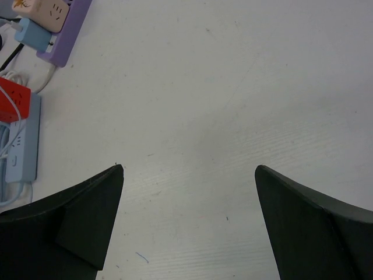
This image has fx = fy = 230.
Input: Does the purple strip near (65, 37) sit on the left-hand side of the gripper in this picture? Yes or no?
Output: yes
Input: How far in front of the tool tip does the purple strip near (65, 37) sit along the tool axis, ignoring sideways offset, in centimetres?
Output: 34.6
